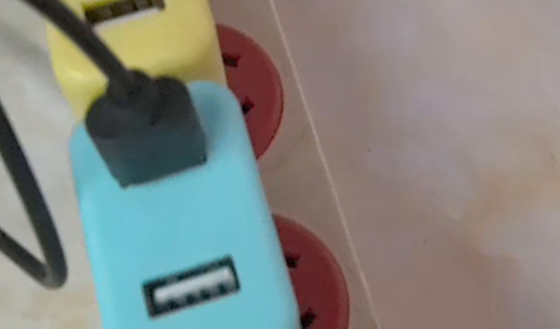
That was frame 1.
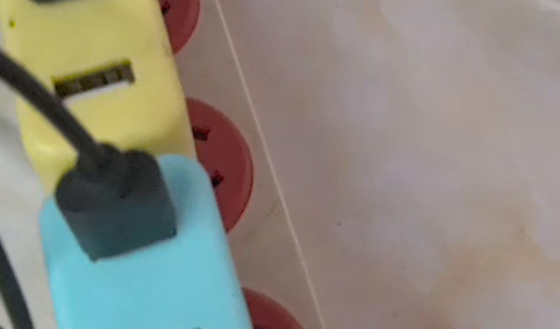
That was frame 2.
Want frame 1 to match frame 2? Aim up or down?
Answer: up
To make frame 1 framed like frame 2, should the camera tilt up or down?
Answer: up
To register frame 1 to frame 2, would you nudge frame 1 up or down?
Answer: down
